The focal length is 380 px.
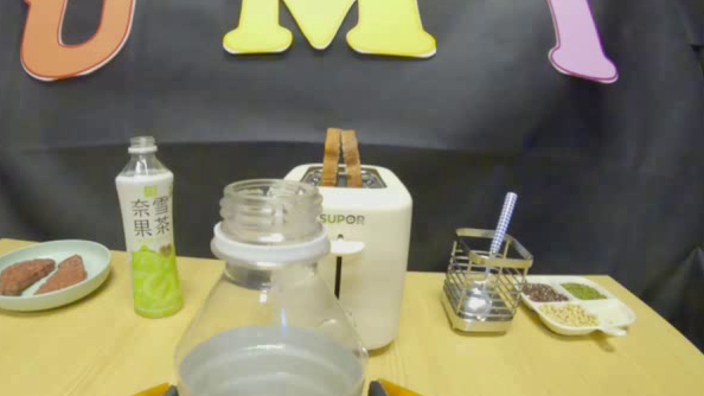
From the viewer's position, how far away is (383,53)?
55.3 centimetres

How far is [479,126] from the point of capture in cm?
56.8

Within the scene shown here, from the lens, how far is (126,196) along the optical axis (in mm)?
322

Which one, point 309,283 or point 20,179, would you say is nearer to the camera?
point 309,283

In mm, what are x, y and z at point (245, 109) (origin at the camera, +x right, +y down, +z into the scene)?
(-156, -158, 554)

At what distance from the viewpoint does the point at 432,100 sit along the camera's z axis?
56.2 centimetres

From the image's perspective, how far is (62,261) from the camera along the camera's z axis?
0.430 metres

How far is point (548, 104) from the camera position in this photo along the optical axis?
1.852ft

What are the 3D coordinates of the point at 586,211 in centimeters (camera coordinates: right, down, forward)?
(43.0, 1.2, 59.6)

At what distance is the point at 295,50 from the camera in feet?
1.797

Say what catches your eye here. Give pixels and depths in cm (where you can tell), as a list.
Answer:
- white toaster (362, 262): 31.5 cm
- capped tea bottle (149, 243): 33.8 cm
- wire holder (487, 282)

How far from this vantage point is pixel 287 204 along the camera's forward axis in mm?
107

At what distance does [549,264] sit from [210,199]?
59.7 cm

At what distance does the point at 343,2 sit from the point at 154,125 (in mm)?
381

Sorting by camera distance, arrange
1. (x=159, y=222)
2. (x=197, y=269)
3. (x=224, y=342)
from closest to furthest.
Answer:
(x=224, y=342), (x=159, y=222), (x=197, y=269)

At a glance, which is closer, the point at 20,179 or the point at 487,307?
the point at 487,307

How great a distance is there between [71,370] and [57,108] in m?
0.557

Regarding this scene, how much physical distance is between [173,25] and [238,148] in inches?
11.04
